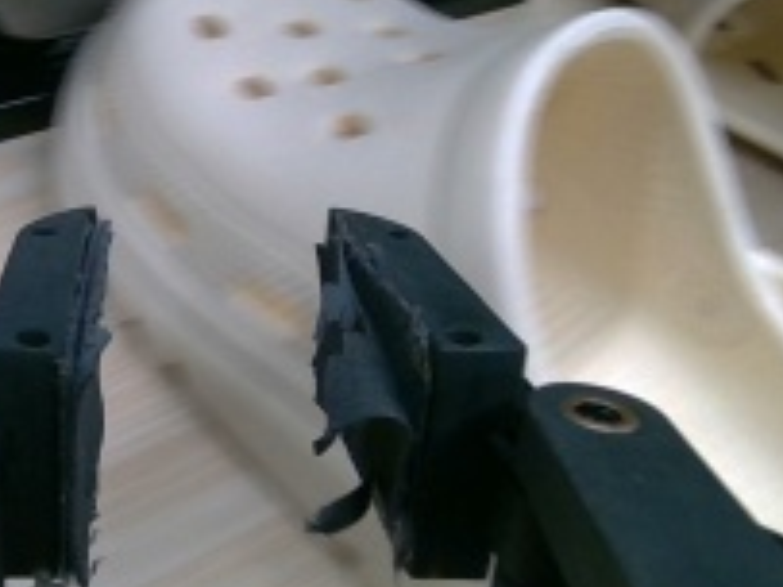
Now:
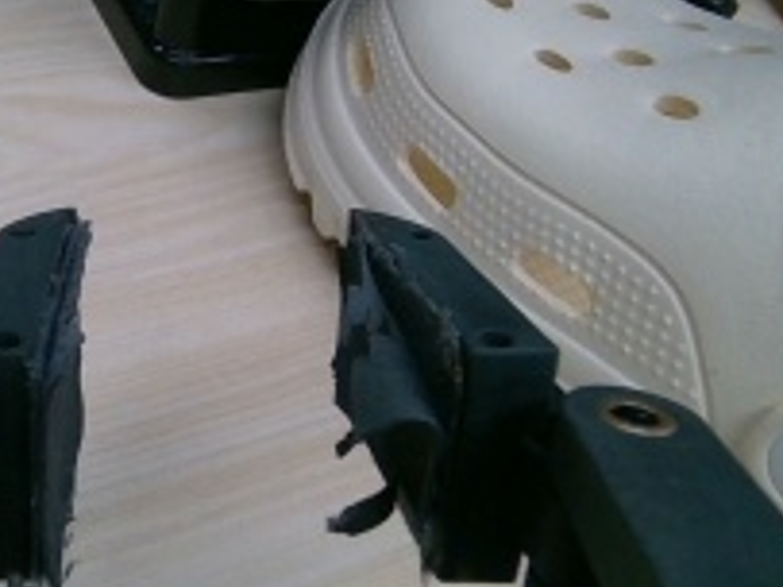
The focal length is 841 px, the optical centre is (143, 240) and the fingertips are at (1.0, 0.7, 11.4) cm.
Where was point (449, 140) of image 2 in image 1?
[169, 177]
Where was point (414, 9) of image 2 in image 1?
[134, 50]
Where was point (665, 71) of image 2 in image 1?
[348, 88]
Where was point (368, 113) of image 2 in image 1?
[111, 154]
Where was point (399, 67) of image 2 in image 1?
[124, 109]
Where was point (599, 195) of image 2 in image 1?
[287, 220]
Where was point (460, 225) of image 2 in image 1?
[190, 258]
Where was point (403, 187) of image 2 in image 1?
[142, 224]
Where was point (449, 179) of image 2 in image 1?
[173, 214]
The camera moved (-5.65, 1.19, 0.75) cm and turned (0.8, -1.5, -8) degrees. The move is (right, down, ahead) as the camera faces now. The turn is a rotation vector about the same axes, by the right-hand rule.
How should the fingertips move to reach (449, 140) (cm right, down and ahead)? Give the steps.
In image 1: (169, 177)
Lens distortion: small
With the camera's turn undone = (169, 177) rotated by (-0.8, 1.5, 8) degrees = (199, 194)
Disparity in x = 199 − 449 = -250 px
Pixels from centre = 199 − 143 = 56 px
Depth = (focal length × move right − pixels from centre × move ahead) ÷ disparity = (841 × (-5.65) − 56 × 0.75) ÷ (-250) = (-4751.65 − 42) ÷ (-250) = -4793.65 ÷ (-250) = 19.2 cm
Right of the camera = (x − centre x) × depth ÷ focal length = (449 − 143) × 19.2 ÷ 841 = 7.0 cm
Down from the camera = (y − centre y) × depth ÷ focal length = (140 − 240) × 19.2 ÷ 841 = -2.3 cm
Offset = (right, down, depth) − fingertips = (7.0, -2.3, 19.2) − (1.0, 0.7, 11.4) = (6.0, -3.0, 7.8) cm
If I closed now, would that point be between the fingertips? no
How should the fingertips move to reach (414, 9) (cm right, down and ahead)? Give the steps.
In image 1: (134, 50)
Lens distortion: small
With the camera's turn undone = (134, 50) rotated by (-0.8, 1.5, 8) degrees = (182, 64)
Disparity in x = 182 − 414 = -232 px
Pixels from centre = 182 − 143 = 39 px
Depth = (focal length × move right − pixels from centre × move ahead) ÷ disparity = (841 × (-5.65) − 39 × 0.75) ÷ (-232) = (-4751.65 − 29.25) ÷ (-232) = -4780.9 ÷ (-232) = 20.6 cm
Right of the camera = (x − centre x) × depth ÷ focal length = (414 − 143) × 20.6 ÷ 841 = 6.6 cm
Down from the camera = (y − centre y) × depth ÷ focal length = (9 − 240) × 20.6 ÷ 841 = -5.7 cm
Offset = (right, down, depth) − fingertips = (6.6, -5.7, 20.6) − (1.0, 0.7, 11.4) = (5.6, -6.4, 9.2) cm
If I closed now, would that point be between the fingertips? no
